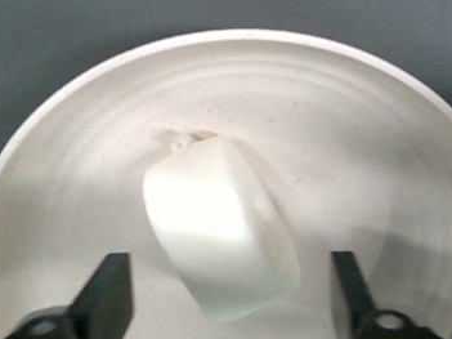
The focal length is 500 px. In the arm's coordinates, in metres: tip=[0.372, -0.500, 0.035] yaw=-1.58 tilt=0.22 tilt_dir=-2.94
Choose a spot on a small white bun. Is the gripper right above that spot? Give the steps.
Small white bun: pixel (220, 228)
Where the gripper would land: (231, 286)
Error right in the image ~ -0.003 m
Error up in the image ~ 0.021 m
Image right, in the arm's axes = (cos(yaw), sin(yaw)) = (cos(-1.58), sin(-1.58)) = (-0.009, -1.000)
Image up, in the arm's axes = (-sin(yaw), cos(yaw)) = (1.000, -0.009)
Move = error right * image right + error up * image up = -0.003 * (-0.009, -1.000) + 0.021 * (1.000, -0.009) = (0.021, 0.003) m
Goal = tip + move = (0.372, -0.500) + (0.021, 0.003) = (0.393, -0.497) m
Length of the move = sqrt(0.021**2 + 0.003**2) = 0.021 m
Lined up (within 0.02 m)? 0.021 >= 0.02, so no
